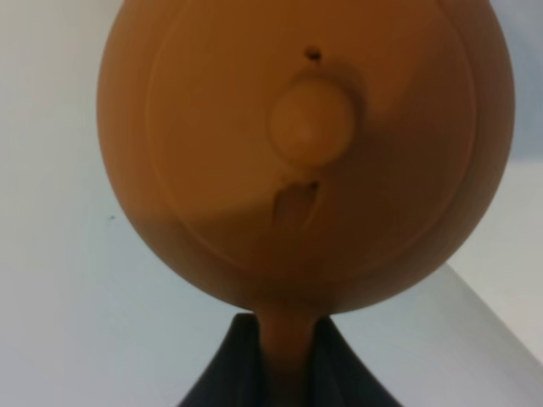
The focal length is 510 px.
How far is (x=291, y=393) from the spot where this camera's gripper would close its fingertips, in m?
0.024

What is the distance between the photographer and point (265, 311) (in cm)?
10.3

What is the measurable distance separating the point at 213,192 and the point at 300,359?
3.7 cm

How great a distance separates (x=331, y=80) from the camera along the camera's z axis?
0.089 metres

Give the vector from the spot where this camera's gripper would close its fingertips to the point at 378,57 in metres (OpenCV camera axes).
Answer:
(0.015, -0.056, -0.033)

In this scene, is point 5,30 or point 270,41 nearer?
point 270,41

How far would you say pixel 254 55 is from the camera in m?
0.089

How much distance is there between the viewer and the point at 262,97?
0.298 feet

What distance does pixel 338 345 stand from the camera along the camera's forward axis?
101 mm

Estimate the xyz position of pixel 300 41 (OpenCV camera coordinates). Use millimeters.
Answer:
(4, -28, 88)

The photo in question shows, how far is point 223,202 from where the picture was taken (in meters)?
0.096

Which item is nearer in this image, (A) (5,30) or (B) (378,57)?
(B) (378,57)

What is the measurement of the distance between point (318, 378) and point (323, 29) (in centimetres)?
6.3

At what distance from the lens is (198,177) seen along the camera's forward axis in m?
0.096

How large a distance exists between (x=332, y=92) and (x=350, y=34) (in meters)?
0.010

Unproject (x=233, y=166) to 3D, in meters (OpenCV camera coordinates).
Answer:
(-0.008, -0.007, 0.094)

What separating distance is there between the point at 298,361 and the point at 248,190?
35 millimetres

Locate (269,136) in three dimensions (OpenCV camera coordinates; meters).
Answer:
(-0.001, -0.012, 0.092)

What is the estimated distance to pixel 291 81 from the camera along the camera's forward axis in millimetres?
90

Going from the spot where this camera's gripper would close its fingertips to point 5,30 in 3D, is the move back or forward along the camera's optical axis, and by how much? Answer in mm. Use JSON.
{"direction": "forward", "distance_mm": 77}

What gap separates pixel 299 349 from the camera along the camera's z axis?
0.101 metres
